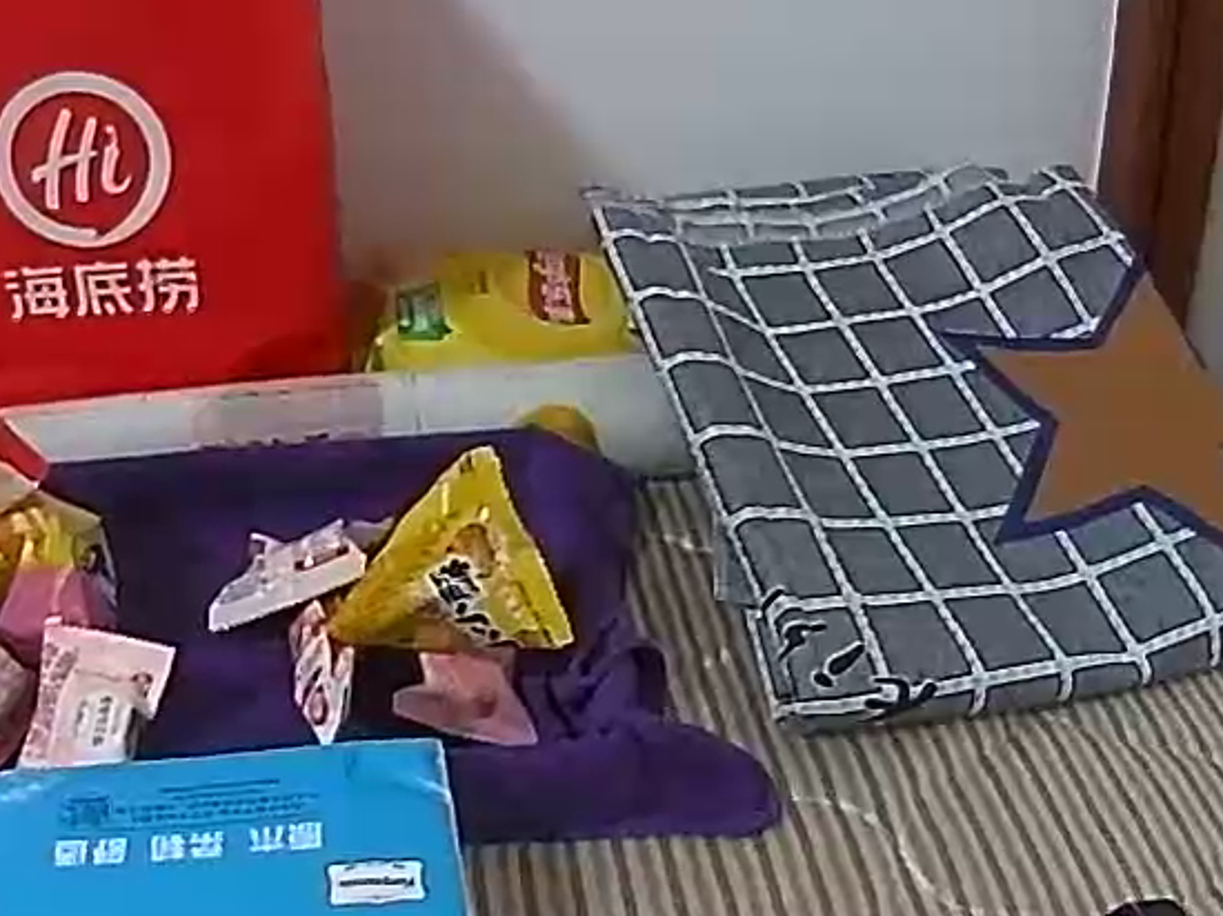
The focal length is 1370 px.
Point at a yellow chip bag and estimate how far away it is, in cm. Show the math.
Pixel: (459, 570)
Opposite edges: (331, 633), (535, 539)
Size in pixels = √((535 − 331)² + (633 − 539)²) = 225 px
Real size ≈ 7.9 cm
Distance = focal length × real size / size in pixels = 1370 × 7.9 / 225 = 48.1 cm
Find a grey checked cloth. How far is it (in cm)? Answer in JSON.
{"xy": [854, 439], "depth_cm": 57.9}
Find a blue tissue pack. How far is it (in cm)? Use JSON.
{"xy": [174, 910], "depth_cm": 35.7}
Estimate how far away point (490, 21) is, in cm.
68.5
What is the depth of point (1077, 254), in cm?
63.1
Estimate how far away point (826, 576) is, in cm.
50.2
